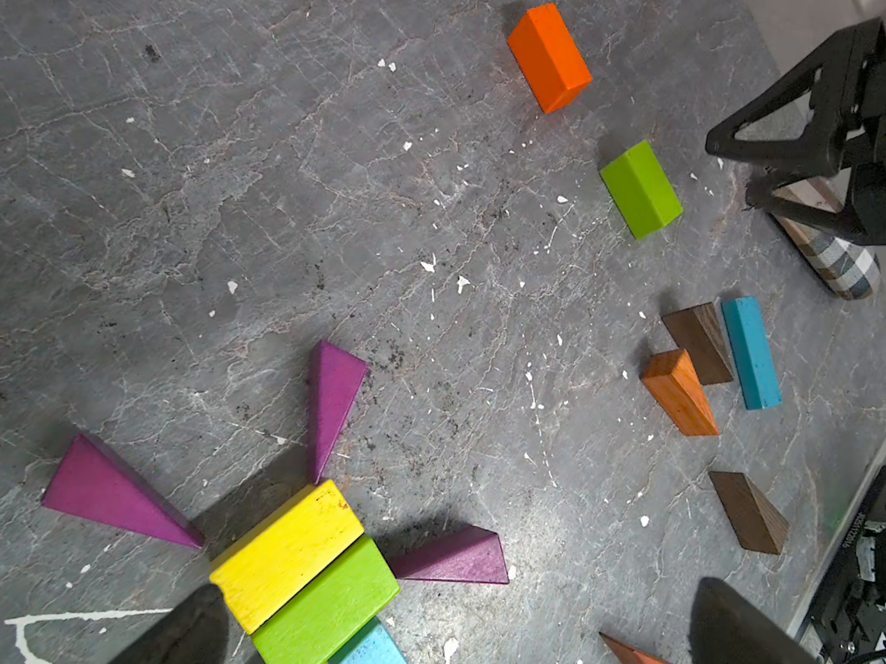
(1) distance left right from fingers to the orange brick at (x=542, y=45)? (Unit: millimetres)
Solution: 59 millimetres right
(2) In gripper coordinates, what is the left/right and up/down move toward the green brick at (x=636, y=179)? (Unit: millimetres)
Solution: 132 millimetres right / 37 millimetres up
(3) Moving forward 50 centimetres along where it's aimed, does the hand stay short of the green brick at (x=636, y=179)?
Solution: no
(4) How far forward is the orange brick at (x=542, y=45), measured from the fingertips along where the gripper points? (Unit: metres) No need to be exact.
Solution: 0.32 metres
